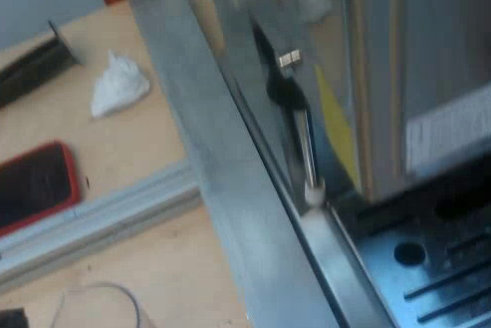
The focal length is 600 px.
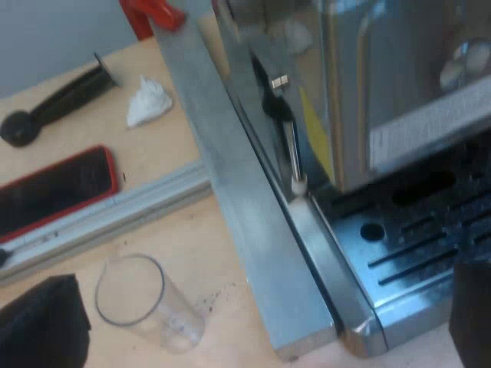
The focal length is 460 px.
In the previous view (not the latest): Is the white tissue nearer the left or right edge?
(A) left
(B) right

A

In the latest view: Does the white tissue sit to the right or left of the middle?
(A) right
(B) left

B

